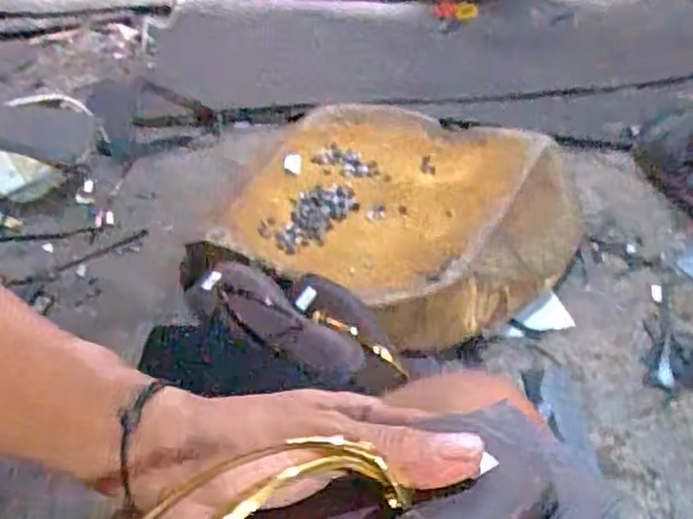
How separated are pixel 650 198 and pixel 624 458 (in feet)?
1.668

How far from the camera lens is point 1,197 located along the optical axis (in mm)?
1161

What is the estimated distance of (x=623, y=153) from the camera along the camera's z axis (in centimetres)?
114.2

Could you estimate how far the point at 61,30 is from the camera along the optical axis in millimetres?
1780

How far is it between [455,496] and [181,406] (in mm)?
119

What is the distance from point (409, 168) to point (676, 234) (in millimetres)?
395

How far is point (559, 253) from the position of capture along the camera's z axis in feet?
2.956

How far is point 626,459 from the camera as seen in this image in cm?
67.9

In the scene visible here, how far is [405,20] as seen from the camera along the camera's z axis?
1.611 meters

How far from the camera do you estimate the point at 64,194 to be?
3.853ft

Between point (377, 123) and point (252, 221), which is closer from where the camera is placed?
point (252, 221)

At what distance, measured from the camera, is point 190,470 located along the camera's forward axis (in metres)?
0.261

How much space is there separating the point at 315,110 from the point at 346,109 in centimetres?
8.9

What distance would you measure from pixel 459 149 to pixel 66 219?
0.639 m

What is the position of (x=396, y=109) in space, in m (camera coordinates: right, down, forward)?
(0.088, -0.247, 1.166)

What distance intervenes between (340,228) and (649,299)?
0.418m

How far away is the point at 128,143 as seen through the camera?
1323 millimetres

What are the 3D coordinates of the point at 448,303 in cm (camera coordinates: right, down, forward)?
(12.1, 5.3, 79.3)

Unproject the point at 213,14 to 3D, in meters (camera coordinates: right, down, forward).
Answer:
(-0.325, -0.608, 1.786)
